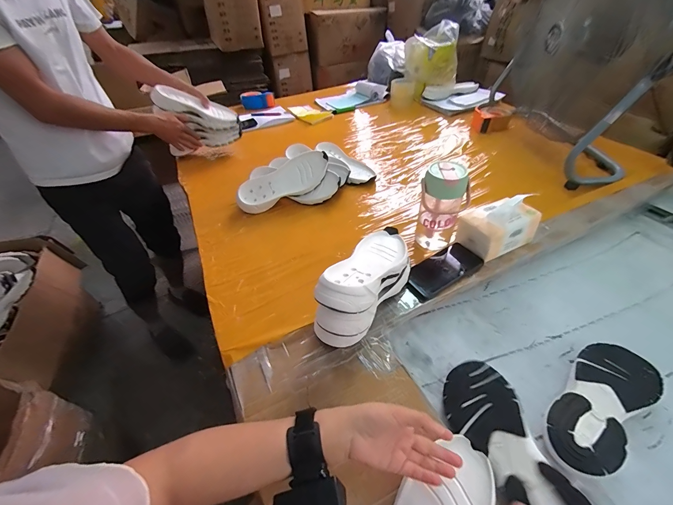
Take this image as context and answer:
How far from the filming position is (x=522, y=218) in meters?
0.622

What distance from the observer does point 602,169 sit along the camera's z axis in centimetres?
89.7

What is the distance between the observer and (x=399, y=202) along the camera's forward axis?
0.843 metres

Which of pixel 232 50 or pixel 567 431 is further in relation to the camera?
pixel 232 50

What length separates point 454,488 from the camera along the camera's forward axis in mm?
373

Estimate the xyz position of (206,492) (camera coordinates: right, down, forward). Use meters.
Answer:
(-0.130, 0.241, 0.306)

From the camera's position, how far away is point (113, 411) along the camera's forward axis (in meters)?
1.208

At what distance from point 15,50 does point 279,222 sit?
0.714 m

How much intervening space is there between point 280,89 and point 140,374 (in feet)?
7.376

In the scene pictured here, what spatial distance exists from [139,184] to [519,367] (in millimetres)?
1169

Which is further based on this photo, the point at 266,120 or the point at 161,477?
the point at 266,120

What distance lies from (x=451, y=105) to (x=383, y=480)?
4.579 ft

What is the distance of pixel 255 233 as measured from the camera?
30.33 inches

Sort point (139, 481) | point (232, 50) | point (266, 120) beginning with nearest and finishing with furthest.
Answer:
point (139, 481)
point (266, 120)
point (232, 50)

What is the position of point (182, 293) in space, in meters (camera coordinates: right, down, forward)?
(-0.777, 0.206, 1.534)

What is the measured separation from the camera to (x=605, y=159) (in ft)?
2.954

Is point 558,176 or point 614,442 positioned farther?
point 558,176

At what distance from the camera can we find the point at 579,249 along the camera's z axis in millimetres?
734

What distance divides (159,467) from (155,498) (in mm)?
24

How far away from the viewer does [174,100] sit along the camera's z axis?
984 millimetres

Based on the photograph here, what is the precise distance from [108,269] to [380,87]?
4.599ft

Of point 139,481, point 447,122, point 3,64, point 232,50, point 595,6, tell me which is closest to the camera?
point 139,481

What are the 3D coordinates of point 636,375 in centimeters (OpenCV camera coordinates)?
(47.6, 19.5, 48.3)
